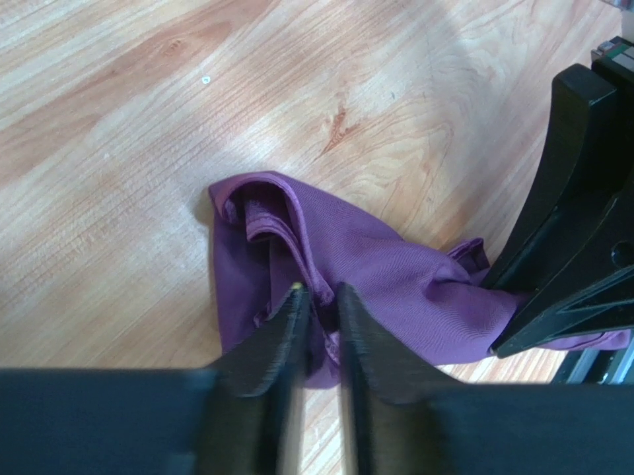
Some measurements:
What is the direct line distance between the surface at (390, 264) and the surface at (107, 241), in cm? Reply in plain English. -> It comes to 10.4 centimeters.
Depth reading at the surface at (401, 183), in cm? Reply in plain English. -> Maybe 20.8 centimeters.
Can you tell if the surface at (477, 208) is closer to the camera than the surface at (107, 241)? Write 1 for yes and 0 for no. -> 0
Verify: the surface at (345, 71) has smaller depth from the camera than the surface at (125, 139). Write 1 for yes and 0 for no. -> 0
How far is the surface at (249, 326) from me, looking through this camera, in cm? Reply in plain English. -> 16.4 centimeters or so.
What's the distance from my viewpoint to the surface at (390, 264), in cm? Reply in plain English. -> The camera is 16.9 centimeters from the surface at (390, 264).
